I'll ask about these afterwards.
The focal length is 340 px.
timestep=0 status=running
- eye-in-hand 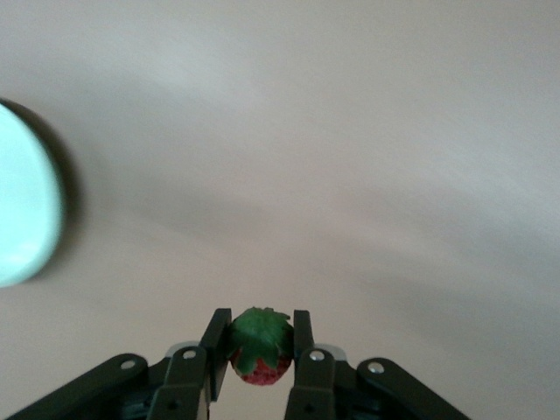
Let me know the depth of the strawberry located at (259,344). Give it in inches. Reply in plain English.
It's roughly 5.2 inches from the lens.
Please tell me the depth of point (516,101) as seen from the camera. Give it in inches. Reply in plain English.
Estimated at 10.8 inches.
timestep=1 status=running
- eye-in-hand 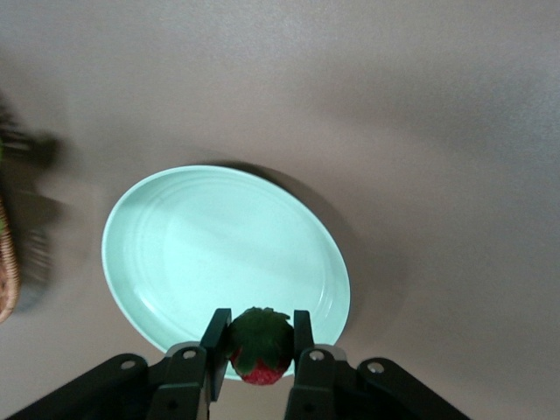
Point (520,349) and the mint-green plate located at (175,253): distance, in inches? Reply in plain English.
Best guess: 11.4 inches.
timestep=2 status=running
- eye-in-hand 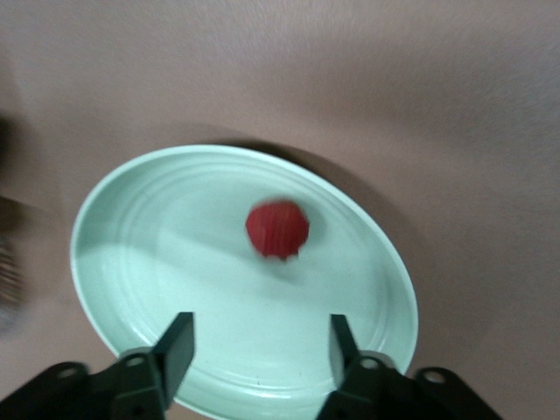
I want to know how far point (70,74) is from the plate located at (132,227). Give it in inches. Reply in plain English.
It's about 3.5 inches.
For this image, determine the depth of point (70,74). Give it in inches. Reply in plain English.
Looks like 6.9 inches.
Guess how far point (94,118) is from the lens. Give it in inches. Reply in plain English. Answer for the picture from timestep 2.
The camera is 7.3 inches from point (94,118).
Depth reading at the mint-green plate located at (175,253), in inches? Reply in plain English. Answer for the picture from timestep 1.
The mint-green plate located at (175,253) sits about 11.2 inches away.
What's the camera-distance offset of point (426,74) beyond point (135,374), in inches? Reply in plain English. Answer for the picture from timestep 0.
Something like 6.8 inches.
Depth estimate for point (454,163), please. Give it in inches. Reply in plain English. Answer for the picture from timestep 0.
11.4 inches or so.
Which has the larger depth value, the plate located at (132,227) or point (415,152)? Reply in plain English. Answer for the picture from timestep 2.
The plate located at (132,227) is farther.
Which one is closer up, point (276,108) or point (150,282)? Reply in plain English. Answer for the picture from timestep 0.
Point (276,108) is nearer the lens.
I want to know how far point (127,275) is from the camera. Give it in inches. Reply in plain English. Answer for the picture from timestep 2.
It's 8.6 inches away.
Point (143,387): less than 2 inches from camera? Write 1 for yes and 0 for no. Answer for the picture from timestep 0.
0
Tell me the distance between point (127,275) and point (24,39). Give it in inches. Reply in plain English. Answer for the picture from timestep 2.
Roughly 5.5 inches.
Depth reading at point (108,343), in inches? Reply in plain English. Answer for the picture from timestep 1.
14.2 inches or so.
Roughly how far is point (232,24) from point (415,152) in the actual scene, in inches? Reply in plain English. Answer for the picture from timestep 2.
Estimated: 4.0 inches.
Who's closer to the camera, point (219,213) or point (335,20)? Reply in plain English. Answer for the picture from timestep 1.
Point (335,20) is the nearer one.
